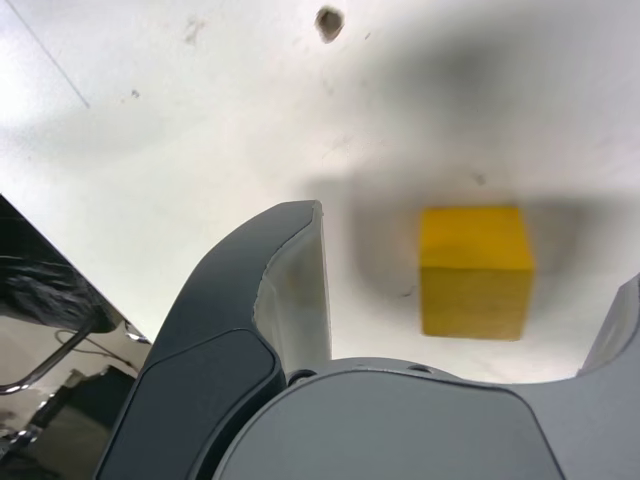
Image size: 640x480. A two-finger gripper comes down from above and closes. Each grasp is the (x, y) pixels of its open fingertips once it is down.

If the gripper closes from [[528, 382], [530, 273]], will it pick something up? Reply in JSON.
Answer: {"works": false, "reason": "finger_hits_object"}

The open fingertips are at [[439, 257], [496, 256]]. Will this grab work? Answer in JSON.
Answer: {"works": false, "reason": "too_narrow"}

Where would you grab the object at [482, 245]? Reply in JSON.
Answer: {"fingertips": [[395, 256], [545, 257]]}

